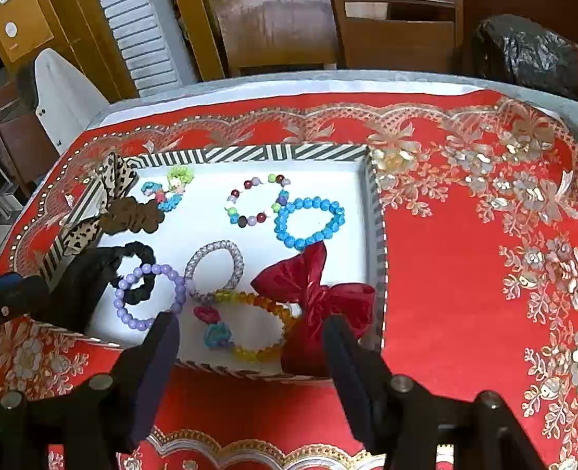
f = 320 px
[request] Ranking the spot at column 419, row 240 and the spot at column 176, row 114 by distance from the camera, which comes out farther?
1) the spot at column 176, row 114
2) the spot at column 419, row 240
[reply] 1
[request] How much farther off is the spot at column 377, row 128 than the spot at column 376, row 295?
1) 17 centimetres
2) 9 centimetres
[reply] 1
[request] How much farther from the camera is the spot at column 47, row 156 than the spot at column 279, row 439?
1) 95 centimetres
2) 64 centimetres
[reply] 2
